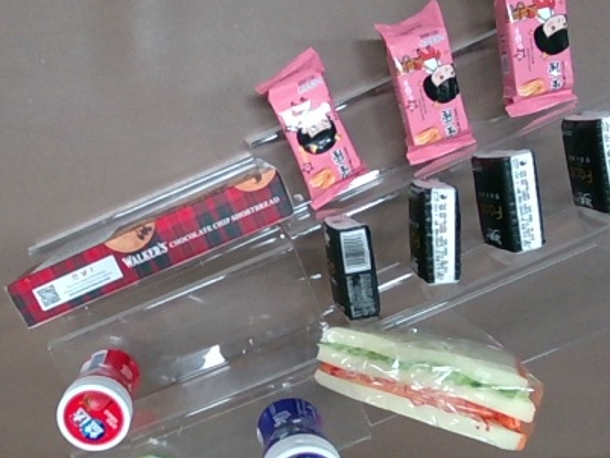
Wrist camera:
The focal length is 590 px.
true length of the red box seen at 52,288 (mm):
235
